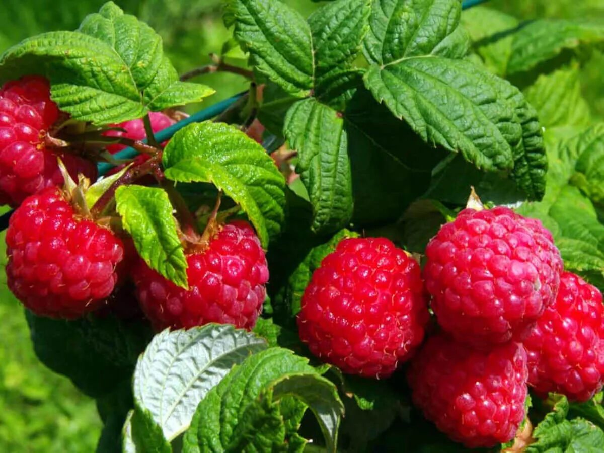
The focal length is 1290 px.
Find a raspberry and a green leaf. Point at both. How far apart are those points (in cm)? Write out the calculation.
Raspberry: at (364, 307), depth ≈ 20.8 cm
Green leaf: at (450, 107), depth ≈ 21.3 cm
Offset across the image ≈ 3.6 cm
Depth offset = 21.3 - 20.8 = 0.5 cm
Distance = √(offset across the image² + depth offset²) = √(3.6² + 0.5²) = 3.6 cm
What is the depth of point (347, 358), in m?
0.207
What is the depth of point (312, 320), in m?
0.209
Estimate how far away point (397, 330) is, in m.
0.207
